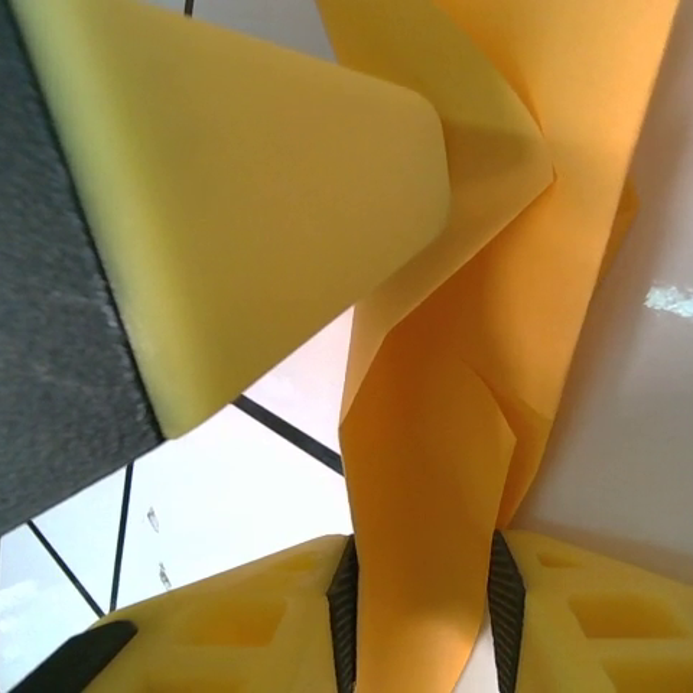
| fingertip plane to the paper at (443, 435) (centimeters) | 0.9 |
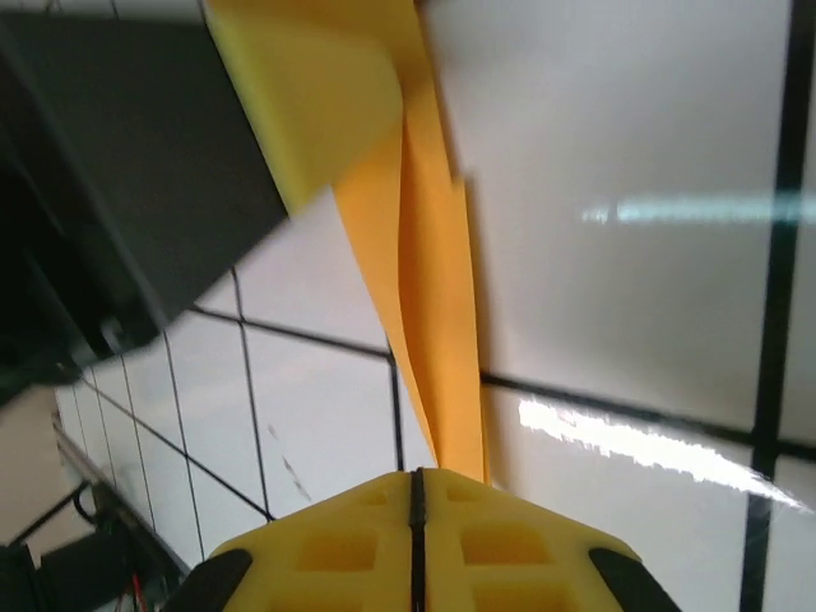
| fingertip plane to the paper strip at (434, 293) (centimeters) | 6.0 |
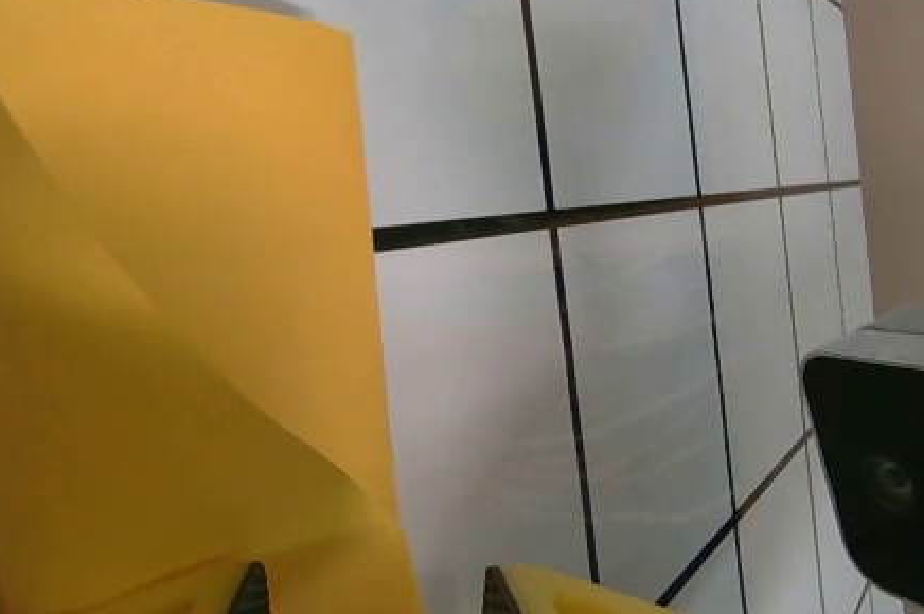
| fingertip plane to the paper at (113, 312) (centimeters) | 0.8 |
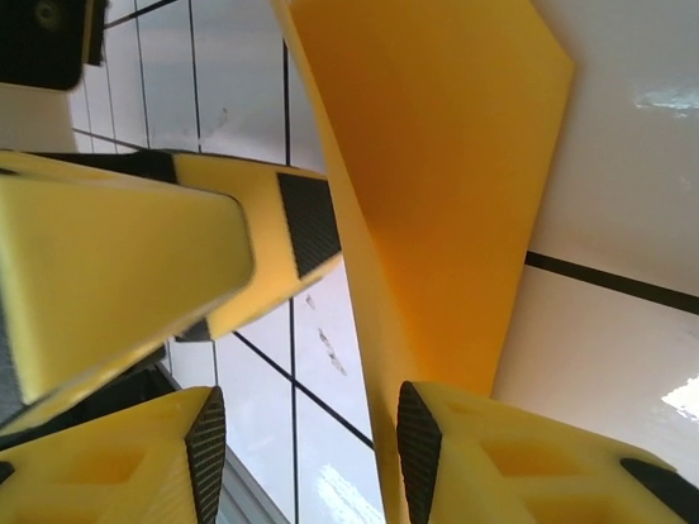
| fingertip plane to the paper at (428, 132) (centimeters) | 8.2 |
